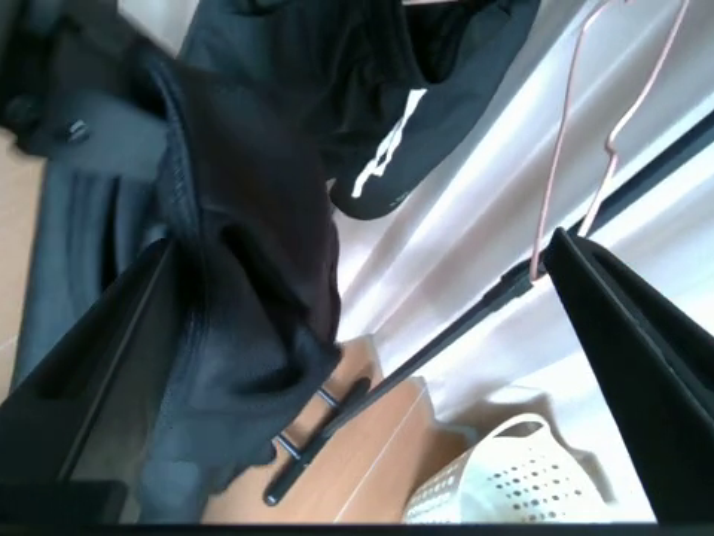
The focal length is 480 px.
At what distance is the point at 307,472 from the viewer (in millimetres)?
1126

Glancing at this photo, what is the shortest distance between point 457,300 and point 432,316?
9.9cm

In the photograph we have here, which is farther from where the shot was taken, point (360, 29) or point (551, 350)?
point (551, 350)

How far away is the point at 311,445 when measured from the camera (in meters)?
1.13

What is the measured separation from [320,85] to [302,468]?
3.005 feet

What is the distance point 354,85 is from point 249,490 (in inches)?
36.59

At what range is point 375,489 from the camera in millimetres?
1170

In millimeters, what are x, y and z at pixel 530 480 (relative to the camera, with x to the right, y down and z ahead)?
(401, 494, 1139)

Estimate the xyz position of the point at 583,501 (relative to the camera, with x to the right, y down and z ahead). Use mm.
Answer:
(487, 502, 1058)

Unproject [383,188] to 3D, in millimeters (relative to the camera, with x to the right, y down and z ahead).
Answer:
(36, -117, 714)

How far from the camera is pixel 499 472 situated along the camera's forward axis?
1.18 metres

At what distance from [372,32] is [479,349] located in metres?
0.87

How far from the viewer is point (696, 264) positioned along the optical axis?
71.2cm

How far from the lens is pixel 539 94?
2.211ft

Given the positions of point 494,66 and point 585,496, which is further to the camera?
point 585,496

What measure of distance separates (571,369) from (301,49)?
82.9cm

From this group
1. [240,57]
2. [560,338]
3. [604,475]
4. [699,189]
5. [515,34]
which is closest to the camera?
[240,57]

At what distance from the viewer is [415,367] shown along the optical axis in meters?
0.79

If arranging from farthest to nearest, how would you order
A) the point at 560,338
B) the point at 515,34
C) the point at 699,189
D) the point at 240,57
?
the point at 560,338 → the point at 699,189 → the point at 515,34 → the point at 240,57

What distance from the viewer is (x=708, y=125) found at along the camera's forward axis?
0.38 meters

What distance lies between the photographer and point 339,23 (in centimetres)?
39.9

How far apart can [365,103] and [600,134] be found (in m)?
0.39

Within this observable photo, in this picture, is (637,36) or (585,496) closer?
(637,36)
